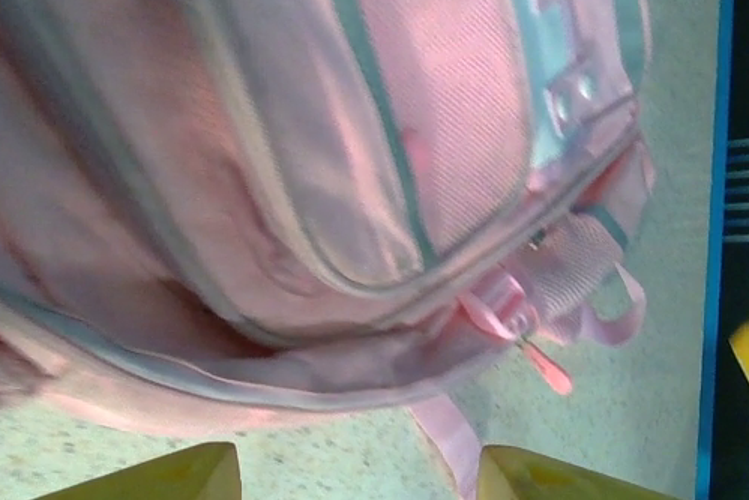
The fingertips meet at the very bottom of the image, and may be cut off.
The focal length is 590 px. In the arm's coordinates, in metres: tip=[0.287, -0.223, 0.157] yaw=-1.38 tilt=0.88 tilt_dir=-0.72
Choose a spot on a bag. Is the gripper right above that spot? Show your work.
Bag: pixel (243, 128)
Where the gripper would land: (162, 402)
Error right in the image ≈ 0.019 m
Error up in the image ≈ 0.071 m
Image right, in the arm's axes = (cos(yaw), sin(yaw)) = (cos(-1.38), sin(-1.38)) = (0.190, -0.982)
Image up, in the arm's axes = (-sin(yaw), cos(yaw)) = (0.982, 0.190)
Move = error right * image right + error up * image up = 0.019 * (0.190, -0.982) + 0.071 * (0.982, 0.190) = (0.073, -0.005) m
New position = tip + move = (0.287, -0.223) + (0.073, -0.005) = (0.360, -0.228) m
Distance to move = sqrt(0.073^2 + (-0.005)^2) = 0.073 m
Lined up (within 0.02 m)? 0.073 >= 0.02, so no
